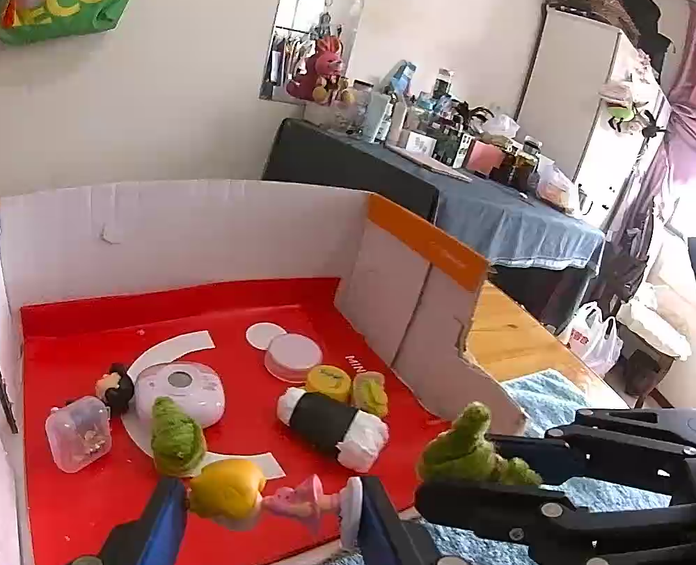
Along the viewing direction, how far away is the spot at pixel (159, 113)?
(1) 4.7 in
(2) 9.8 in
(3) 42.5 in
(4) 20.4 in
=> (3) 42.5 in
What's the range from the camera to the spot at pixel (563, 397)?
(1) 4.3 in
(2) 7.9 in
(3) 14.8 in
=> (3) 14.8 in
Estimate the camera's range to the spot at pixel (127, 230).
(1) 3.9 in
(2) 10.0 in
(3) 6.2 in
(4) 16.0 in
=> (2) 10.0 in
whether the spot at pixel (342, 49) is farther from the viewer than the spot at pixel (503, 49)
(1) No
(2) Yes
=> (1) No
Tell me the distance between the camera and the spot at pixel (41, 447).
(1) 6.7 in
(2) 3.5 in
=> (1) 6.7 in
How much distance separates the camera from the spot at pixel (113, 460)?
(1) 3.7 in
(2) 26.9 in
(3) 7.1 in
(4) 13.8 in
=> (3) 7.1 in
